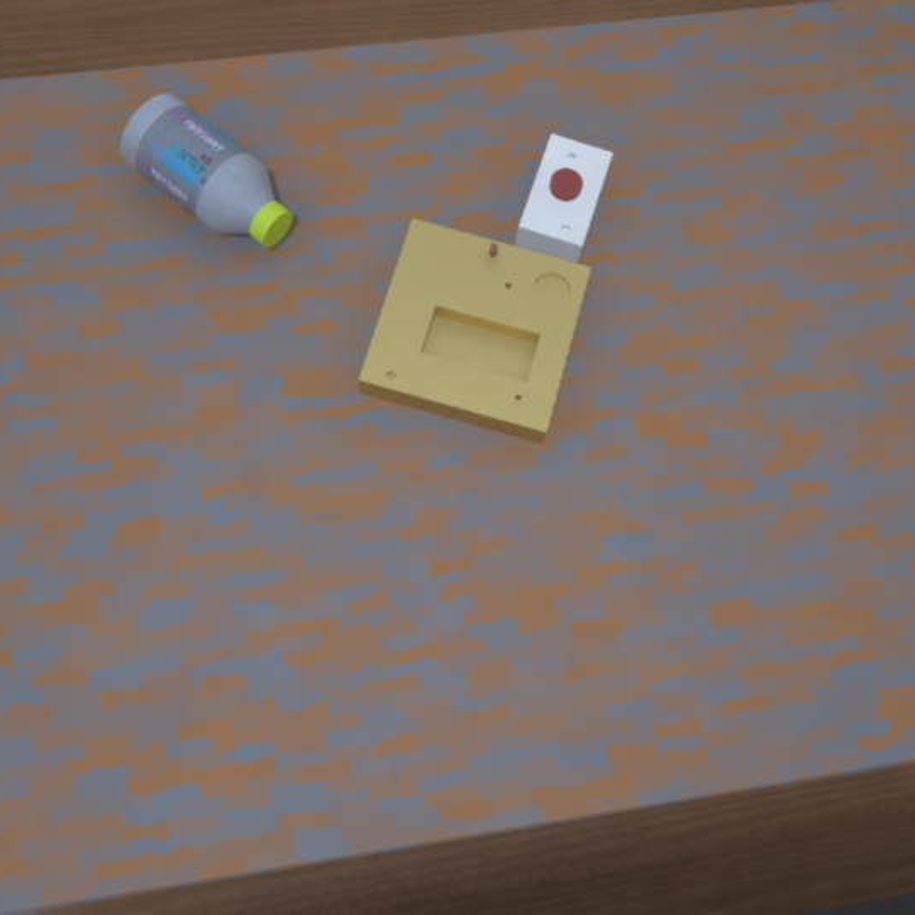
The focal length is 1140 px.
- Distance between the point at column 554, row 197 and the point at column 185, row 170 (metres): 0.259
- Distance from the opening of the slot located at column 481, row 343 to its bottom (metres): 0.016
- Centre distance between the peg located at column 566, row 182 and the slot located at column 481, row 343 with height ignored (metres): 0.137
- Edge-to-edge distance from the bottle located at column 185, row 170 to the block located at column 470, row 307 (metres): 0.080
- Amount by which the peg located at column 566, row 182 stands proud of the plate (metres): 0.006
